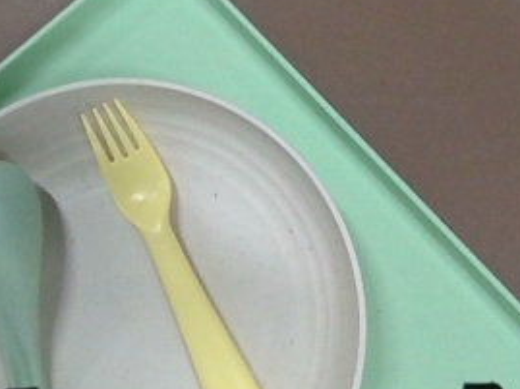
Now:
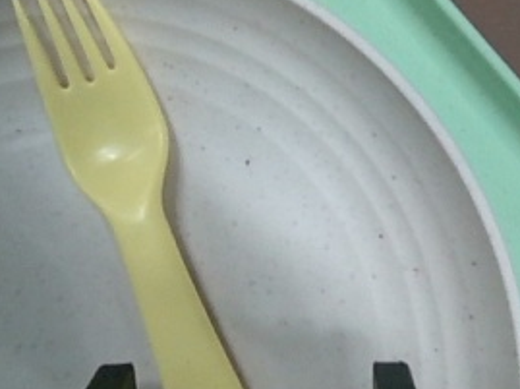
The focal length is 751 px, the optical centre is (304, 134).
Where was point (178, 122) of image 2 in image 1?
[175, 176]
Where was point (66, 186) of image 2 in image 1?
[116, 215]
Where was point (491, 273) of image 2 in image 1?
[346, 246]
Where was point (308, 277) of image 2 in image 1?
[252, 256]
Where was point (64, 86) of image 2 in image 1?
[112, 160]
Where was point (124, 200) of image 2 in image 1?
[149, 221]
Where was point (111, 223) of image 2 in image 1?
[142, 234]
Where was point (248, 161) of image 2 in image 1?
[215, 194]
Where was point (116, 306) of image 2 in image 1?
[148, 279]
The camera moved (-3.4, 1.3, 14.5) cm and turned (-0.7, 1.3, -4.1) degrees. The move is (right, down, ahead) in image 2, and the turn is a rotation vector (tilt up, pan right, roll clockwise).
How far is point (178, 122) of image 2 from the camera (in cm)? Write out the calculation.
In image 1: (175, 176)
Lens distortion: small
Corrected for the turn = (175, 176) rotated by (0.7, -1.3, 4.1) degrees = (155, 157)
Shift in y = 157 - 122 = 35 px
Pixels from centre = 157 - 134 = 23 px
Depth = (focal length * move down - pixels from centre * move ahead) / shift = (751 * 1.3 - 23 * 14.5) / 35 = (976.3 - 333.5) / 35 = 642.8 / 35 = 18.4 cm
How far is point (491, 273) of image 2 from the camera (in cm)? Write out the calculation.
In image 1: (346, 246)
Lens distortion: small
Corrected for the turn = (346, 246) rotated by (0.7, -1.3, 4.1) degrees = (321, 239)
Shift in x = 321 - 491 = -170 px
Pixels from centre = 321 - 304 = 17 px
Depth = (focal length * move right - pixels from centre * move ahead) / shift = (751 * (-3.4) - 17 * 14.5) / (-170) = (-2553.4 - 246.5) / (-170) = -2799.9 / (-170) = 16.5 cm
